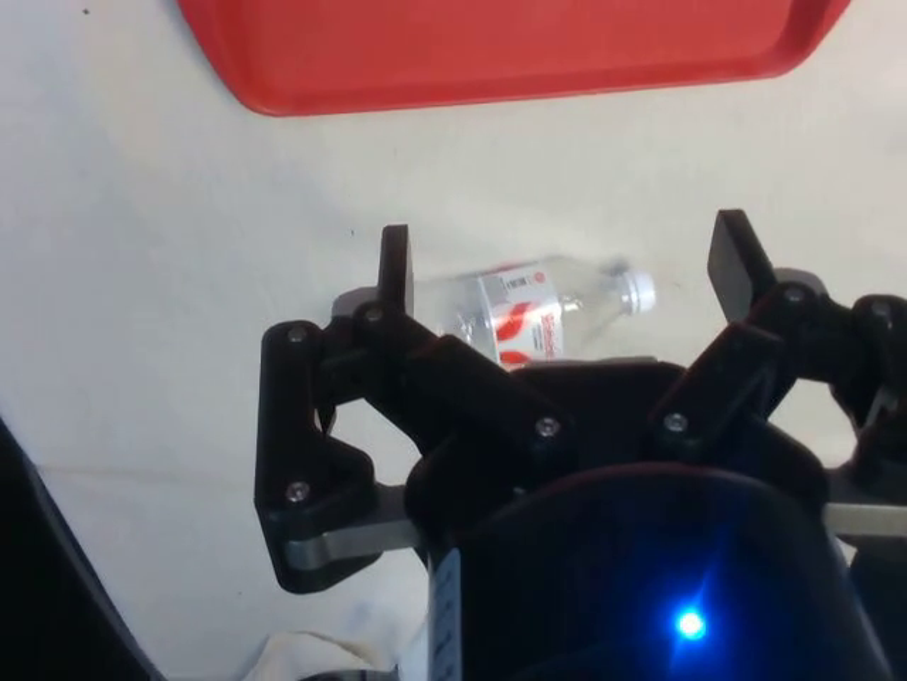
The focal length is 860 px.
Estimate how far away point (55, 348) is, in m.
0.619
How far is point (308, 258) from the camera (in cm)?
59.7
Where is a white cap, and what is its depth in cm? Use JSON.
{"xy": [641, 287], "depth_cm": 60.7}
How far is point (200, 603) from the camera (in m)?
0.869
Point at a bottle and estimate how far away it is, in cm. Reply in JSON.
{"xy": [540, 311], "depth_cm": 58.7}
